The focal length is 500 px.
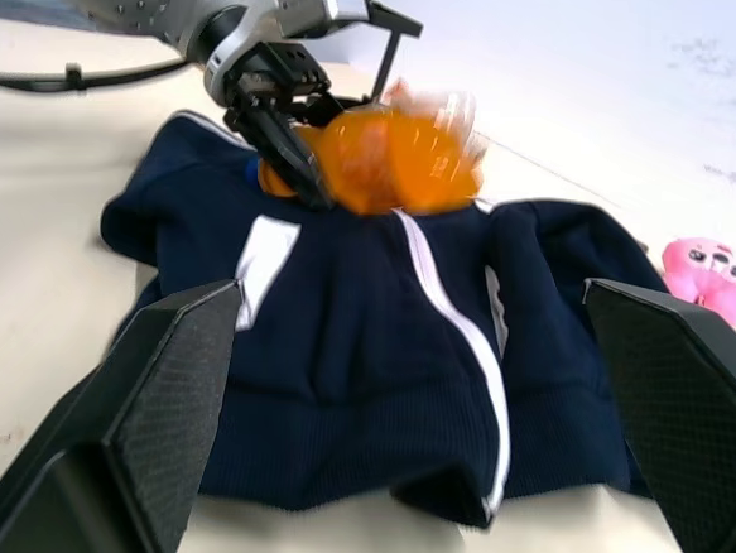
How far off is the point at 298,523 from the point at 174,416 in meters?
0.120

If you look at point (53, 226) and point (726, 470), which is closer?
point (726, 470)

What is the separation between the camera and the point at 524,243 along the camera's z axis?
29.2cm

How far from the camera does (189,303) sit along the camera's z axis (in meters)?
0.077

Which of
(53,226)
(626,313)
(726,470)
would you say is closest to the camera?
(726,470)

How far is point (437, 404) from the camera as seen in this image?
16.8 cm

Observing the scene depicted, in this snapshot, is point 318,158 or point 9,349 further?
point 318,158

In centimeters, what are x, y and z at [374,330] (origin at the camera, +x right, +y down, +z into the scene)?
(0.3, 2.2, 20.9)

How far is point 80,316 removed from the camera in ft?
0.723

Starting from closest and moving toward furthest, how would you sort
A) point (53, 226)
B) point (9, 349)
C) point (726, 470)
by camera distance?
1. point (726, 470)
2. point (9, 349)
3. point (53, 226)

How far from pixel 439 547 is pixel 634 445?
0.117m

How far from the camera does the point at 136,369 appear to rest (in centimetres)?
6.3

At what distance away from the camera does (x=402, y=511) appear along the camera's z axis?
185 mm

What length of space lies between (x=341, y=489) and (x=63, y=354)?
0.415 ft

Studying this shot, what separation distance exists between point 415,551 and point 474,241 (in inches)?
8.46

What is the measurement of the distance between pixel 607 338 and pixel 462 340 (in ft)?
0.382

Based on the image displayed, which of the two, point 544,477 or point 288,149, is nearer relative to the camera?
point 544,477

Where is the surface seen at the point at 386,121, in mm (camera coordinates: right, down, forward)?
(10, -76, 246)

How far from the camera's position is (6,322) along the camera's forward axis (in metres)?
0.208

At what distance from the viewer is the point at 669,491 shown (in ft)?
0.242

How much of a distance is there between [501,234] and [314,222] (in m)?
0.114

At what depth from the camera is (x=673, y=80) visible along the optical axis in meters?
0.615

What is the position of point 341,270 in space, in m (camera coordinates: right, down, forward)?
(-0.013, -0.003, 0.242)
